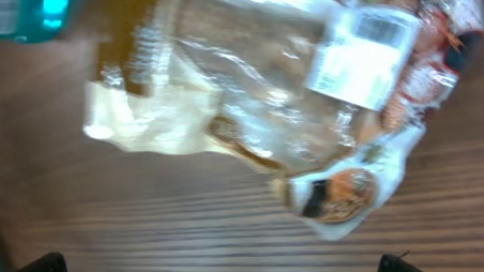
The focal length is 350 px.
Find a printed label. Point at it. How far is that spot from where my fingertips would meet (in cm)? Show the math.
Where the fingertips would meet: pixel (220, 270), depth: about 9.5 cm
Printed label: pixel (371, 34), depth: about 18.0 cm
Forward = object depth - fingertip depth = 18.0 - 9.5 = 8.5 cm
Right of the fingertips: about 7.8 cm
Down from the fingertips: about -9.1 cm
Distance = sqrt(forward^2 + right^2 + down^2) = sqrt(8.5^2 + 7.8^2 + (-9.1)^2) = 14.7 cm
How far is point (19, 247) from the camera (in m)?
0.417
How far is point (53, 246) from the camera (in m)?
0.388
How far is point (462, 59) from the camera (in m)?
0.174
